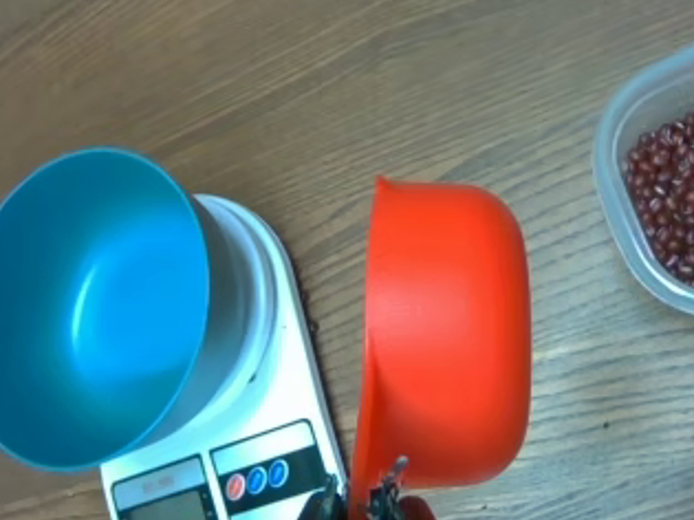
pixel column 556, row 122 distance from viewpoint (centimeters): 40
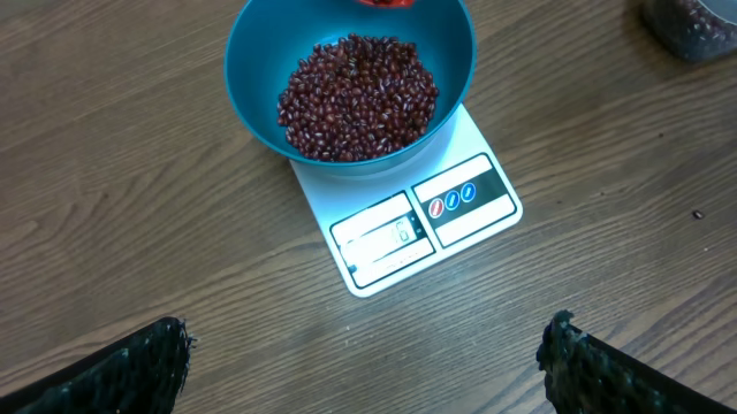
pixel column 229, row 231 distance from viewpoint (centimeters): 33
